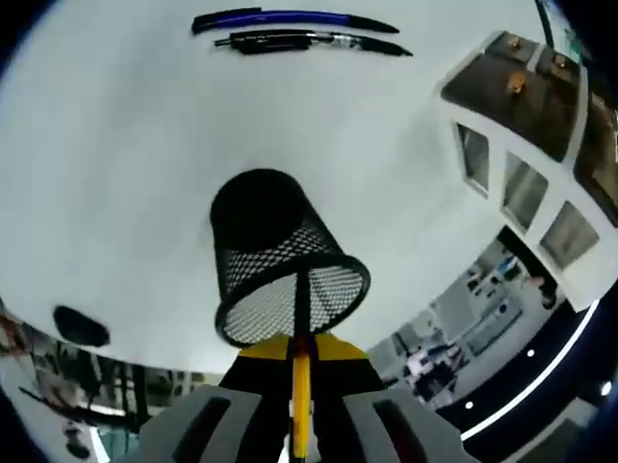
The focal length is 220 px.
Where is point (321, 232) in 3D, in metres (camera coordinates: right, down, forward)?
(0.007, 0.000, 0.120)

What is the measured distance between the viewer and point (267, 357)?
7.8 centimetres

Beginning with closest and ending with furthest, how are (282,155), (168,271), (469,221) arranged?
(282,155), (168,271), (469,221)

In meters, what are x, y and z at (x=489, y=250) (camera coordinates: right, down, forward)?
(2.065, 0.205, 1.856)

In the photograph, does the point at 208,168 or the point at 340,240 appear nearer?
the point at 208,168

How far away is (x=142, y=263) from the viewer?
15.9cm

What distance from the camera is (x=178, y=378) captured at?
1.483 meters

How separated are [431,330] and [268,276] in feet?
8.744

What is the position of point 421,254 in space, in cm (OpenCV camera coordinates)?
(21.3, 4.3, 37.2)

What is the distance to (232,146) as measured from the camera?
0.134 metres

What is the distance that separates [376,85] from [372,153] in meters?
0.063

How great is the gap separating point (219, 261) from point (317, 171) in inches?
4.15

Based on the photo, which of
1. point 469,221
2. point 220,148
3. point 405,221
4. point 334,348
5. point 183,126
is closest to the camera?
point 334,348

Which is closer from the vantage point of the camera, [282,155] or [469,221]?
[282,155]

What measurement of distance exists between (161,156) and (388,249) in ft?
0.971

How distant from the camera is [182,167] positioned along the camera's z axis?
128 mm

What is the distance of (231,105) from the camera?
0.379ft

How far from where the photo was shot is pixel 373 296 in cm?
40.3

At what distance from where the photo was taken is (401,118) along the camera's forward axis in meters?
0.167

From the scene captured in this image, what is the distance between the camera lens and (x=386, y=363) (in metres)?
1.450

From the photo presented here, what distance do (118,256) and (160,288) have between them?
60mm

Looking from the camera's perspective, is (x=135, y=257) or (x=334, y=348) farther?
(x=135, y=257)

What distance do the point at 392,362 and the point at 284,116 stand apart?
1.811 metres
